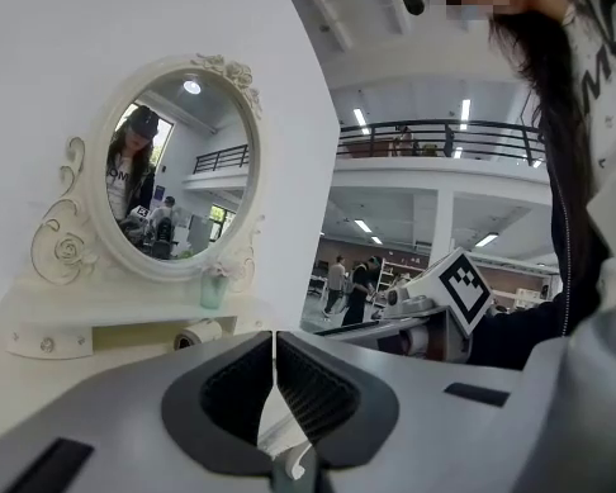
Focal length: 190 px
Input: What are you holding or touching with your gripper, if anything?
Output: I can't tell for sure, but something whitish is visible between or just beyond the jaws.
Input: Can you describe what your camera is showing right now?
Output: A gripper with dark ribbed jaws points toward a cream vanity with an ornate mirror, while a person stands close by on the right and a large room with a railed upper level lies behind.
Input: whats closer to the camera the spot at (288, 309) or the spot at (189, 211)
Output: the spot at (189, 211)
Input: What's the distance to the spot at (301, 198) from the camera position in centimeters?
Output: 92.5 cm
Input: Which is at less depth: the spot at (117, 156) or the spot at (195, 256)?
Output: the spot at (117, 156)
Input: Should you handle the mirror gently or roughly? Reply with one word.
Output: Gently
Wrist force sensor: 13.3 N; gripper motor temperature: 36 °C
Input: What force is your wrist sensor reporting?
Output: 13.3 N
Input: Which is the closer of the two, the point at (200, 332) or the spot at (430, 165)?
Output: the point at (200, 332)
